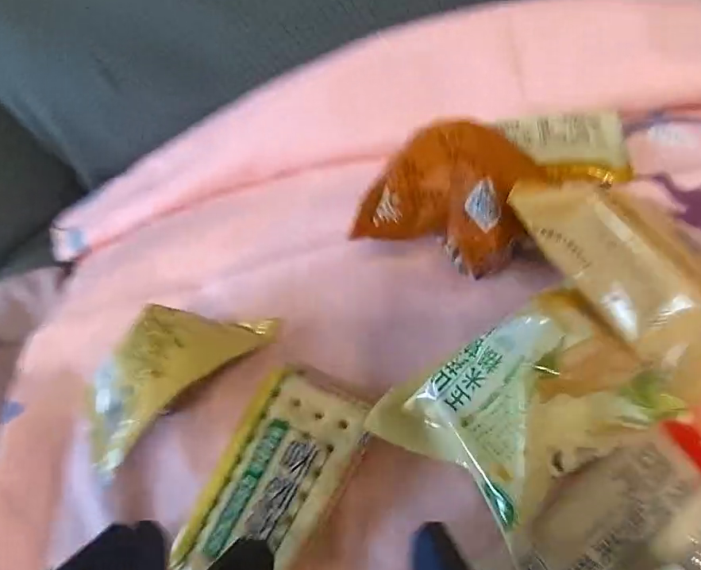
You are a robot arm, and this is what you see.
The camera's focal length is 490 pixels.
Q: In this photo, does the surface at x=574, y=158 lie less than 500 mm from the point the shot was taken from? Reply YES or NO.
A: YES.
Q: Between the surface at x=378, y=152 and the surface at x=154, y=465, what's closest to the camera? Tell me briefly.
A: Should be the surface at x=154, y=465.
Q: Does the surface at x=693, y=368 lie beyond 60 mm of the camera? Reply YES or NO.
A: YES.
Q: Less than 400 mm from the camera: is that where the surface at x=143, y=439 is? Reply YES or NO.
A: YES.
